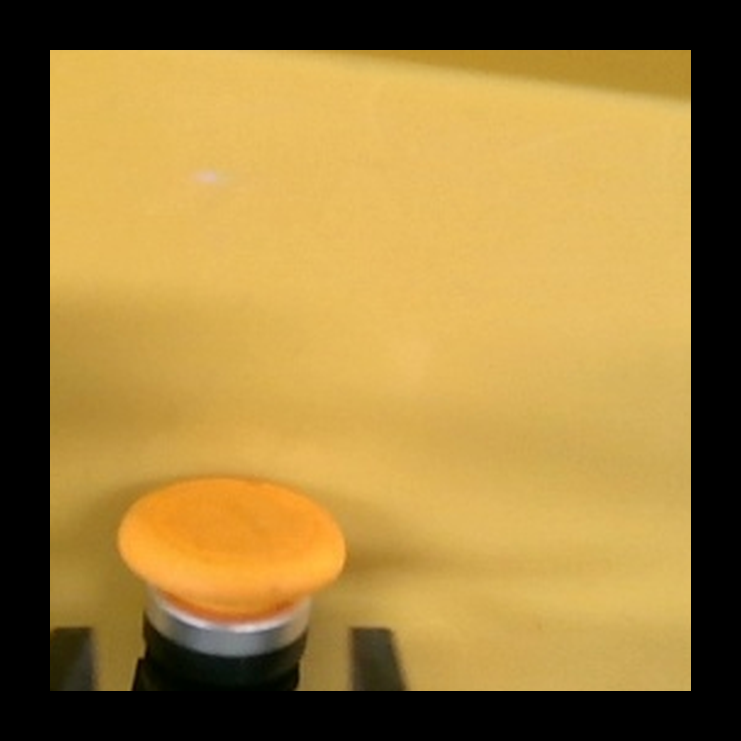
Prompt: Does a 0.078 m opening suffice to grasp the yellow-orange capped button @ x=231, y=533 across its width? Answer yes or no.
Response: Yes.

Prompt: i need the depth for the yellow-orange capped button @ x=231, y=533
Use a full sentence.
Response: The distance between the lens and the yellow-orange capped button @ x=231, y=533 is 0.161 m.

